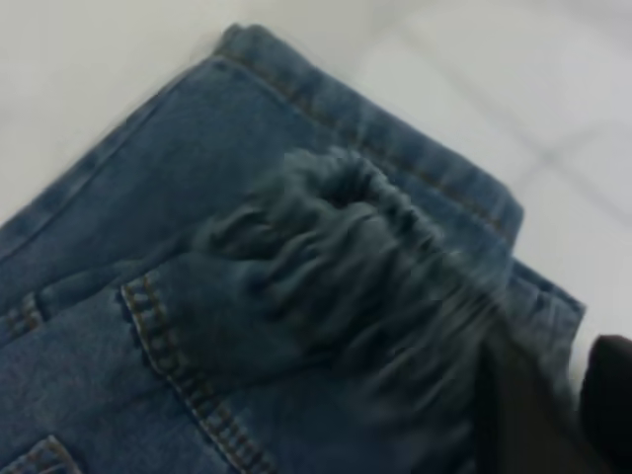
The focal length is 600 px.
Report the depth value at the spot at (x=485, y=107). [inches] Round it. 14 inches.
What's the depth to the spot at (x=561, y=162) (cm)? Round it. 34 centimetres.
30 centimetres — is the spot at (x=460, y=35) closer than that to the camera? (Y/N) N.
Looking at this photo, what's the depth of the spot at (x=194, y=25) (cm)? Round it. 36 centimetres.
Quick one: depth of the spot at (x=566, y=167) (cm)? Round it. 34 centimetres.
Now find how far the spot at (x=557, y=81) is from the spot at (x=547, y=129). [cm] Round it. 4 centimetres.
